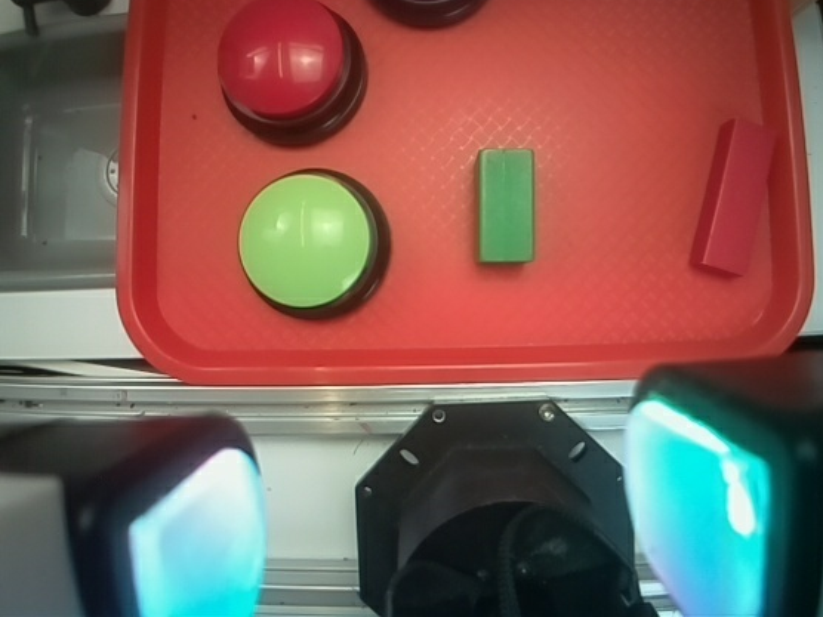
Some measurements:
The physical width of the dark teal-green arch block at (506,204) comes out to 3.0 centimetres.
The 3D distance between the red tray at (635,283) and the red button at (289,59) comes to 23.1 centimetres.
The red bar block at (733,196) has a width of 3.5 centimetres.
